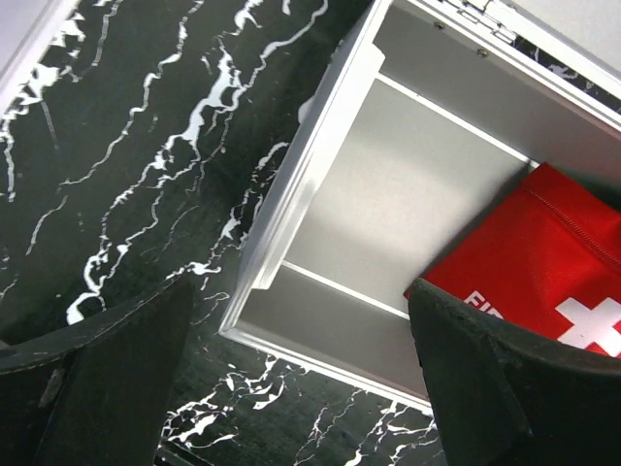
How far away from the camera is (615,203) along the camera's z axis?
10.20 inches

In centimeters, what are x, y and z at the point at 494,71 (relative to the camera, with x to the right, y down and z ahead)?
(8.6, -7.4, 16.9)

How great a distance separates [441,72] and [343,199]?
10.6 cm

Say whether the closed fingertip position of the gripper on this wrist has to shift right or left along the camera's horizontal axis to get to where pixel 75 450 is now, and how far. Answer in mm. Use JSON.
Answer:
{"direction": "left", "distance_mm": 44}

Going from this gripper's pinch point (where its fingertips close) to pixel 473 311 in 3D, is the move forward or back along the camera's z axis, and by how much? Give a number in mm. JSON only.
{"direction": "back", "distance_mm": 45}

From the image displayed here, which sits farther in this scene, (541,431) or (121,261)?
(121,261)

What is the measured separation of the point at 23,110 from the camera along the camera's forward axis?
0.810 ft

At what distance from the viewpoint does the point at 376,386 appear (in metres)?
0.191

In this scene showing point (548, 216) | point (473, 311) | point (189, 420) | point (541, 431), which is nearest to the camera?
point (541, 431)

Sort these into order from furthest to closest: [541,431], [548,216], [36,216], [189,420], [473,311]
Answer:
[189,420] > [36,216] > [548,216] > [473,311] > [541,431]

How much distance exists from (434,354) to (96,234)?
0.247 m

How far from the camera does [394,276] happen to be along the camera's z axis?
289 millimetres

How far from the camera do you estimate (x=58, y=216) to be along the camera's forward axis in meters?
0.267

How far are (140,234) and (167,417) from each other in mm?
160

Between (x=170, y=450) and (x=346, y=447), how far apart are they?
6.10 inches

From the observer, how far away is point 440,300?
0.115 meters

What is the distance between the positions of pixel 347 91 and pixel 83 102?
190 mm

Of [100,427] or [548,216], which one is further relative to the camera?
[548,216]

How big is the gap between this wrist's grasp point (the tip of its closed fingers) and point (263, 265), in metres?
0.025

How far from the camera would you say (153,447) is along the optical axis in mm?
111

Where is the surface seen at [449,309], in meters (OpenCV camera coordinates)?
(0.041, 0.021, 0.106)

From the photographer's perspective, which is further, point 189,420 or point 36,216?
point 189,420

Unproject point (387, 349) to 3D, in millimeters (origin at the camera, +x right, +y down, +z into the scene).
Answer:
(52, 69, 233)

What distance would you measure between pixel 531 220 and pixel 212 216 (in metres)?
0.214

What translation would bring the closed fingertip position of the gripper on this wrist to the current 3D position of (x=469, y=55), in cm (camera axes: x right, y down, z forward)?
(7.5, -9.9, 1.8)

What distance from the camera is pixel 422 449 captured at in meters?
0.345

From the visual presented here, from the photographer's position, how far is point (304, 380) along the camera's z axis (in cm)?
31.6
